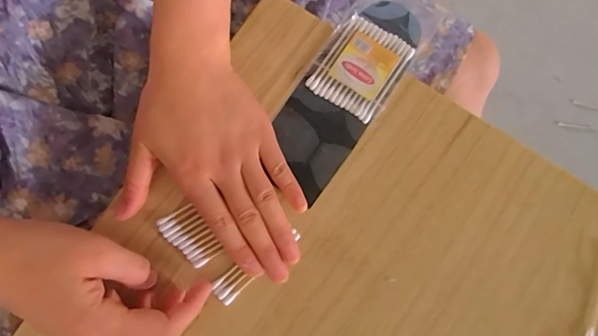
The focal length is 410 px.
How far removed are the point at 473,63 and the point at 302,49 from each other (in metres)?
0.190

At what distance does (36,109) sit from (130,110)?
77mm

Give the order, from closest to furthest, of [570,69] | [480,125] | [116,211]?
[116,211] < [480,125] < [570,69]

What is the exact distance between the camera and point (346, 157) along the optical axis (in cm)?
31.1

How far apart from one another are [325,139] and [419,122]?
0.242 feet

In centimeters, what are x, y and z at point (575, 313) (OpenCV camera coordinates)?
(19.6, 10.3, 30.5)

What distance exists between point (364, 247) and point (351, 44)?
0.508ft

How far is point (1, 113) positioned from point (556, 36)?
3.253 ft

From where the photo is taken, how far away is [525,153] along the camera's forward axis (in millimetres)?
313

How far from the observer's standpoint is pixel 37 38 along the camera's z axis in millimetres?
306

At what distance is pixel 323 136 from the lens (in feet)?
1.023

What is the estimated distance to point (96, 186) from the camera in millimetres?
356

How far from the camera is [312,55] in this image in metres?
0.321

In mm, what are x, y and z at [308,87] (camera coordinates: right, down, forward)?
(7, -62, 314)

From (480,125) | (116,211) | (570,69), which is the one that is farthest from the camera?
(570,69)

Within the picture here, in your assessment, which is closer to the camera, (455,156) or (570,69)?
(455,156)

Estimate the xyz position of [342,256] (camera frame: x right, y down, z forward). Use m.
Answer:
(0.031, 0.064, 0.301)

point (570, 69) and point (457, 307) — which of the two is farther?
point (570, 69)

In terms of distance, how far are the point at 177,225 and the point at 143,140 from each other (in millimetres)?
65

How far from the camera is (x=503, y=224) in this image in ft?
1.014

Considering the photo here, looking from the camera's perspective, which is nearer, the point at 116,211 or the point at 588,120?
the point at 116,211

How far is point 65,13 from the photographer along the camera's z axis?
0.309 m

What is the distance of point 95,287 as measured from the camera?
23.6cm
